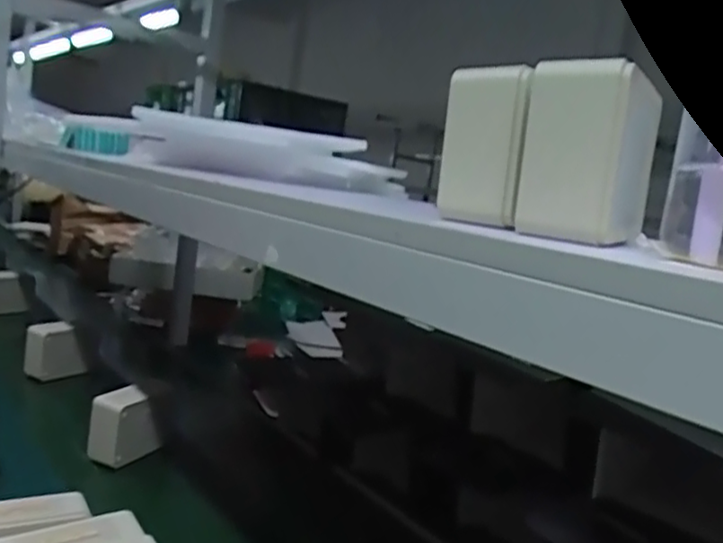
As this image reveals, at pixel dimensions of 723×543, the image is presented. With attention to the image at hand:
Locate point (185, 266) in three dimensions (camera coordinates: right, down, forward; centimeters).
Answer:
(-42.0, -1.3, 159.0)

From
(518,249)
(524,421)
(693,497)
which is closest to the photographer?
(518,249)

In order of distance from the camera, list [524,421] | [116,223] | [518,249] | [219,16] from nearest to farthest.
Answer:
[518,249], [524,421], [219,16], [116,223]

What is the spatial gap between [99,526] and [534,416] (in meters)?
0.529

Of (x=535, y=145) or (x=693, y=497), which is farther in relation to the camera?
(x=693, y=497)

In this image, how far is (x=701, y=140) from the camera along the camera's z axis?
0.342 m

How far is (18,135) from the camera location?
116.3 cm

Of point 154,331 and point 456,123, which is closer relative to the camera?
point 456,123

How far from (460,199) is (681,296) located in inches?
7.73

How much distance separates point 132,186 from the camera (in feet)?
2.508

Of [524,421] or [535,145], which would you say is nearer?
[535,145]

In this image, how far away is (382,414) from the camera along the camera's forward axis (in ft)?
3.409

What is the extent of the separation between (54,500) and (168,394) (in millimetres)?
354

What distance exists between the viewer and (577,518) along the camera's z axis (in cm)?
74.8

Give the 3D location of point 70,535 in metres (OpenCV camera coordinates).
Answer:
(-0.272, 0.247, 0.623)

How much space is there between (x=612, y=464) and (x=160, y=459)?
2.274 ft

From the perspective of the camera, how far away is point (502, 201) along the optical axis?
1.418ft

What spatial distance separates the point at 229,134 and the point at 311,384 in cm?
46.0

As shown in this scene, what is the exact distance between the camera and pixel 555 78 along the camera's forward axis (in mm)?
385

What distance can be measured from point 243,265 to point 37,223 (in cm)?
132.8

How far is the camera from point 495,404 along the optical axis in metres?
0.855

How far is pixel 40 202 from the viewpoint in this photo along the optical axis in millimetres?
2351

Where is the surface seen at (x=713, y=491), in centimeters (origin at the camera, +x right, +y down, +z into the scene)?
(35.1, 21.9, 66.3)
